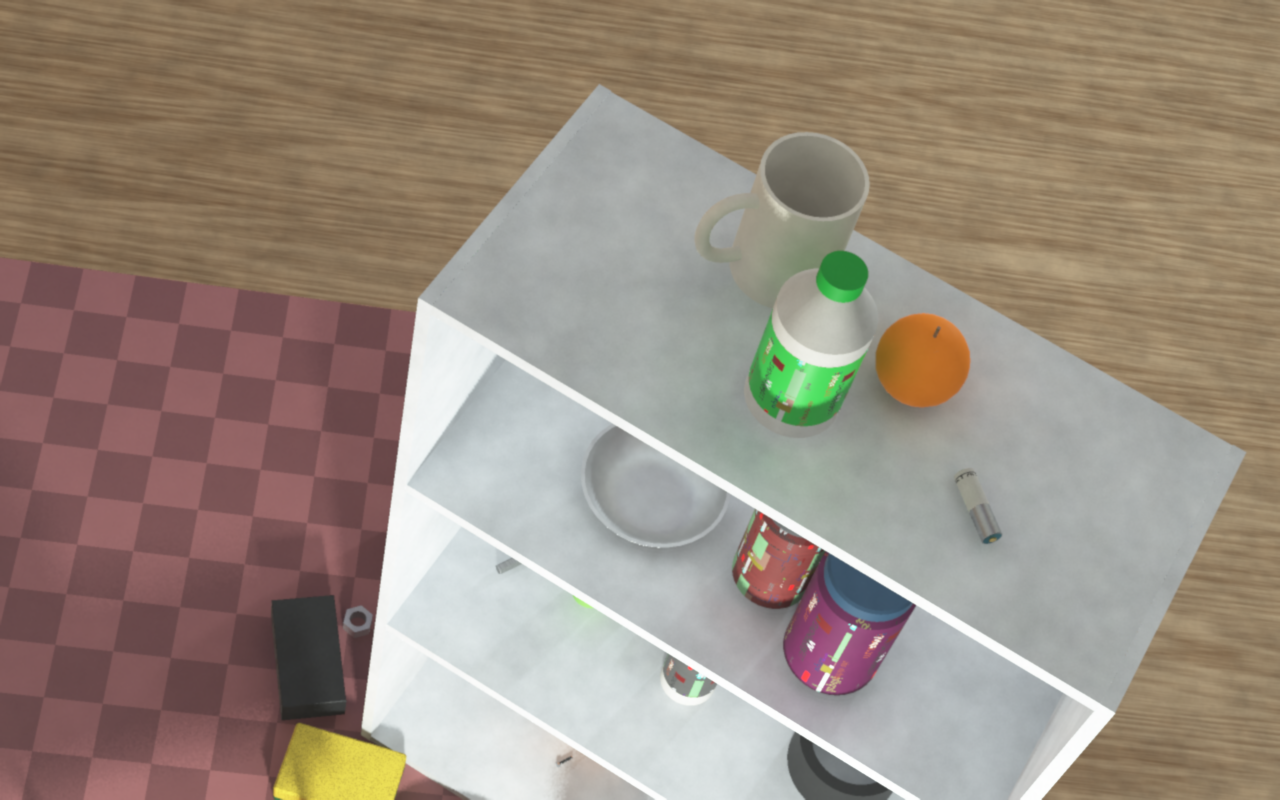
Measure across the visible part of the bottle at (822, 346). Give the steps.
True span ~ 6.3 cm
Edge pixels: (767, 324), (861, 361)
Apparent span = sqrt((861 - 767)**2 + (361 - 324)**2) = 101 px
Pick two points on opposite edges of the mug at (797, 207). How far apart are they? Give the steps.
True span ~ 11.9 cm
Edge pixels: (732, 275), (852, 150)
Apparent span = sqrt((852 - 732)**2 + (275 - 150)**2) = 173 px
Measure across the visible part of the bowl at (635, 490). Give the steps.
True span ~ 11.0 cm
Edge pixels: (583, 459), (706, 533)
Apparent span = sqrt((706 - 583)**2 + (533 - 459)**2) = 144 px
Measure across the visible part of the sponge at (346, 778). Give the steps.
True span ~ 10.7 cm
Edge pixels: (284, 760), (395, 792)
Apparent span = sqrt((395 - 284)**2 + (792 - 760)**2) = 116 px
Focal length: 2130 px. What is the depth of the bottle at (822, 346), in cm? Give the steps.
Depth = focal length * true span / apparent span = 2130 * 6.3 / 101 = 132.9 cm
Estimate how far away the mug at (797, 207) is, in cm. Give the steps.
Depth = focal length * true span / apparent span = 2130 * 11.9 / 173 = 146.5 cm
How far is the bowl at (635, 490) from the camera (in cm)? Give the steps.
Depth = focal length * true span / apparent span = 2130 * 11.0 / 144 = 162.7 cm
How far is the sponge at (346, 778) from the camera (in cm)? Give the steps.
Depth = focal length * true span / apparent span = 2130 * 10.7 / 116 = 196.5 cm
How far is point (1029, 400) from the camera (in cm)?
144.8
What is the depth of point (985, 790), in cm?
155.4
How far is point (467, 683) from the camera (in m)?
2.057
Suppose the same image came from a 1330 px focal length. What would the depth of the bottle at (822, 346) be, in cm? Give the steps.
Depth = focal length * true span / apparent span = 1330 * 6.3 / 101 = 83.0 cm
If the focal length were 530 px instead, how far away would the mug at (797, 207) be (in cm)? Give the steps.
Depth = focal length * true span / apparent span = 530 * 11.9 / 173 = 36.5 cm
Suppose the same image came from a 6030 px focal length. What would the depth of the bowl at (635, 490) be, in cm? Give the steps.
Depth = focal length * true span / apparent span = 6030 * 11.0 / 144 = 460.6 cm
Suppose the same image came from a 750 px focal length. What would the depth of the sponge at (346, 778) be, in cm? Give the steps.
Depth = focal length * true span / apparent span = 750 * 10.7 / 116 = 69.2 cm
